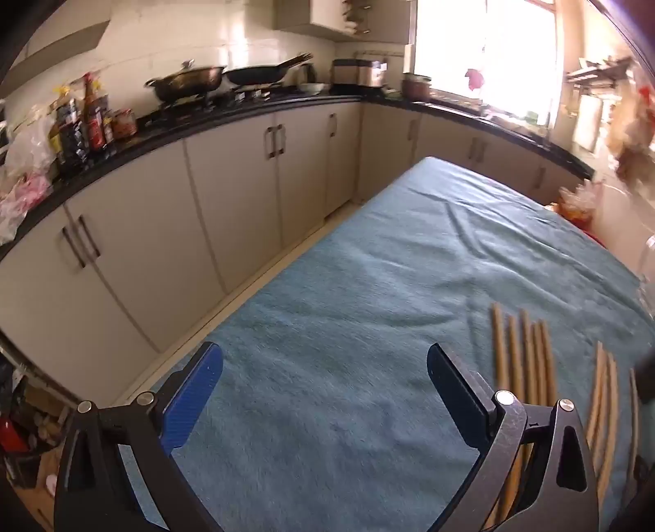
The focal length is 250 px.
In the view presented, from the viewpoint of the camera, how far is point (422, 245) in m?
0.208

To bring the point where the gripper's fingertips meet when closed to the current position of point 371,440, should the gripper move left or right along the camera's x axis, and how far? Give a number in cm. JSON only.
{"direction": "right", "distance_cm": 2.3}

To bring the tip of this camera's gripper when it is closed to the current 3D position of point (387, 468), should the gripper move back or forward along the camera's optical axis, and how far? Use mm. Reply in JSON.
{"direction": "back", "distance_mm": 38}

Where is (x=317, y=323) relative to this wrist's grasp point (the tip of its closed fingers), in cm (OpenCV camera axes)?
(-0.5, -0.4, 1.9)

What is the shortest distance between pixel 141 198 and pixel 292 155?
63.7 centimetres

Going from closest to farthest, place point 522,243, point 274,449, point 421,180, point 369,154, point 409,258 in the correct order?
point 274,449
point 409,258
point 522,243
point 421,180
point 369,154

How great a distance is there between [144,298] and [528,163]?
1.778 meters

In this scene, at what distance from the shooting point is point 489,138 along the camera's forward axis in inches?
37.89

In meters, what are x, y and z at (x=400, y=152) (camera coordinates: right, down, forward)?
(0.439, -0.703, 1.306)

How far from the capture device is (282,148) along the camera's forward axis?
896mm

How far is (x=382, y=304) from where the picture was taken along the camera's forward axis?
0.162 meters

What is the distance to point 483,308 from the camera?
6.44 inches

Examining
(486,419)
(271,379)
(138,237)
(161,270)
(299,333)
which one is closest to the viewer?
(486,419)

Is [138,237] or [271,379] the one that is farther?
[138,237]

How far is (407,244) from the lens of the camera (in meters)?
0.208

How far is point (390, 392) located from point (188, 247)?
2.639 feet

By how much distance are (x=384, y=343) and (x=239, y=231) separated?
2.887 ft

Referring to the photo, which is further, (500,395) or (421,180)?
(421,180)

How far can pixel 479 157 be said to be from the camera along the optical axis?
105.4 cm

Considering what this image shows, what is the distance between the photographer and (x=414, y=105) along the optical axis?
3.547 ft

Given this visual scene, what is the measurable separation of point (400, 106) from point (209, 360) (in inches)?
58.13

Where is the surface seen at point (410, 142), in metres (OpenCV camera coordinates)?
(0.483, -0.738, 1.230)

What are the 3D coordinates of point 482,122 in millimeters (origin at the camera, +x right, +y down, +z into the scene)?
(798, -764, 920)

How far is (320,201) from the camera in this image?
4.290 feet

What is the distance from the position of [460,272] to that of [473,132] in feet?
4.176

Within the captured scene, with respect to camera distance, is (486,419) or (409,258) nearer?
(486,419)

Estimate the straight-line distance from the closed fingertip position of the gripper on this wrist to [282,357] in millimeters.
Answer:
27
